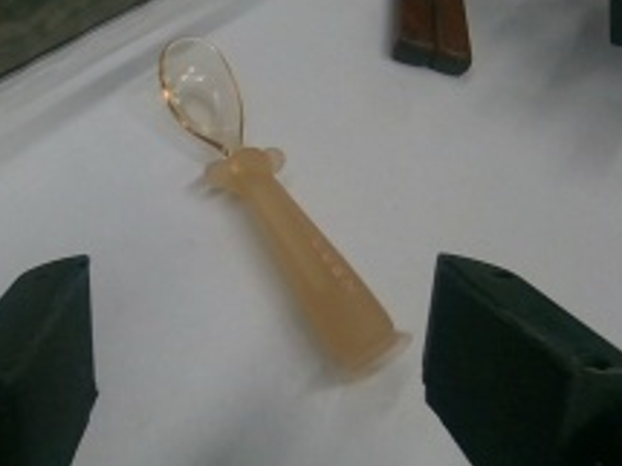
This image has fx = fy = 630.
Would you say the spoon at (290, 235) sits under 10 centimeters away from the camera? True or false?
False.
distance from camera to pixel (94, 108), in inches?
Somewhere near 8.2 inches.
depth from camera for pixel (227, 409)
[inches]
6.1 inches.
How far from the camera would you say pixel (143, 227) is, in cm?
Its depth is about 18.4 centimeters.
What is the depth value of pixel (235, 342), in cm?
Depth: 16.9 centimeters.
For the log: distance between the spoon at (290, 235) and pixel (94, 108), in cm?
Roughly 8.5 centimeters.
